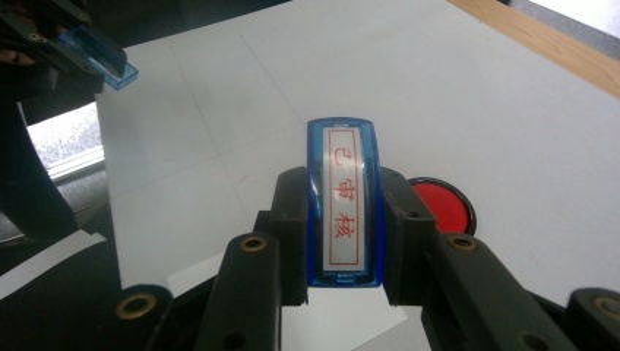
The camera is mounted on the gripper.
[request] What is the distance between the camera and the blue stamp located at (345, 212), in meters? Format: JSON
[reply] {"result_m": 0.089}
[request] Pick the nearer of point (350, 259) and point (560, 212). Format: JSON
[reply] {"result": "point (350, 259)"}
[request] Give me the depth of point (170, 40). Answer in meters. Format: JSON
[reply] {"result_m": 0.446}
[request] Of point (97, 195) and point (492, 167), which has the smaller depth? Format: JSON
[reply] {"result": "point (492, 167)"}
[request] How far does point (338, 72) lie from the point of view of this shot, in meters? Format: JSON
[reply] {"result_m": 0.384}
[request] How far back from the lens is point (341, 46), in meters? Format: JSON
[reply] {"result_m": 0.415}
